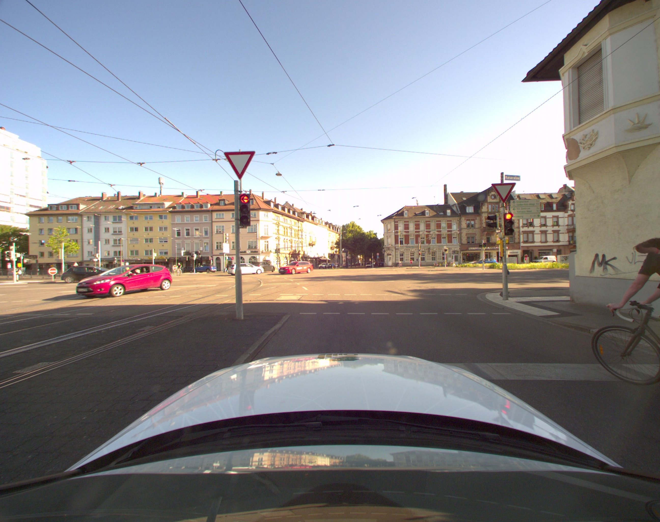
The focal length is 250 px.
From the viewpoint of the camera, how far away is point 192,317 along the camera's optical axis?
6.61m

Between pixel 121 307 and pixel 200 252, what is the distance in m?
55.7

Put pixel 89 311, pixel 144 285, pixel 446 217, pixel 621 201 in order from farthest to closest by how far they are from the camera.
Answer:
pixel 446 217 → pixel 144 285 → pixel 89 311 → pixel 621 201

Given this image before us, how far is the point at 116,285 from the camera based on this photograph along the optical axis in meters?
11.3

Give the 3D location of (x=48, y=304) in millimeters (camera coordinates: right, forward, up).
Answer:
(-10899, 9418, -1691)

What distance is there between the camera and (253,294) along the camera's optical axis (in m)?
11.0

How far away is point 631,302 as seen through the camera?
9.68 feet

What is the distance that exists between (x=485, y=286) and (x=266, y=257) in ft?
167

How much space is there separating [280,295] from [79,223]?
7638 cm

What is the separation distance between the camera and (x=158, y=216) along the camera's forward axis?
58.8m

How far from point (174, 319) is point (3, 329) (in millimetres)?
3494

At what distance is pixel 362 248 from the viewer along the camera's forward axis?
6965 centimetres

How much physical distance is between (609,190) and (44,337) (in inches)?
537

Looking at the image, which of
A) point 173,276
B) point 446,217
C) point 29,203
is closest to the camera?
point 173,276

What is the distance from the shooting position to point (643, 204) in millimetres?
5850

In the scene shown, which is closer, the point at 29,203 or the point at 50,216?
the point at 50,216

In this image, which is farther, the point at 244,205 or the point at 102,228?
the point at 102,228

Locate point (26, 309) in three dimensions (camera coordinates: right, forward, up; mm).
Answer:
(-10376, 8312, -1663)

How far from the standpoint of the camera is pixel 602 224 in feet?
22.2

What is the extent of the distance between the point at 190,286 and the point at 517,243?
217 feet

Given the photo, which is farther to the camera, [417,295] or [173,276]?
[173,276]

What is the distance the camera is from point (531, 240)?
5708cm

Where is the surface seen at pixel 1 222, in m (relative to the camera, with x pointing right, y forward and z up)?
(-97.34, 72.12, 10.62)
